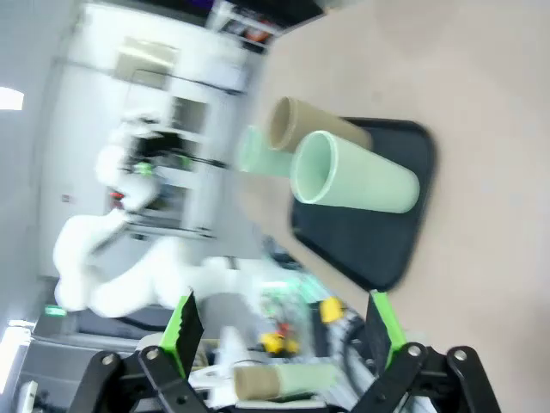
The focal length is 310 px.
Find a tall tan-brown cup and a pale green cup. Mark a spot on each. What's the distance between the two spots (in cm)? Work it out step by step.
Tall tan-brown cup: pixel (295, 118), depth ≈ 42.0 cm
Pale green cup: pixel (335, 172), depth ≈ 32.6 cm
Difference in the image plane ≈ 9.7 cm
Depth difference = 42.0 - 32.6 = 9.4 cm
Straight-line distance = √(difference in the image plane² + depth difference²) = √(9.7² + 9.4²) = 13.5 cm
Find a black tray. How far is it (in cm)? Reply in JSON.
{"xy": [367, 244], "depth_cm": 48.4}
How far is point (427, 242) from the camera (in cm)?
38.5
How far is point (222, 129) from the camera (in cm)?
411.6
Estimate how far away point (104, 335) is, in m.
4.05
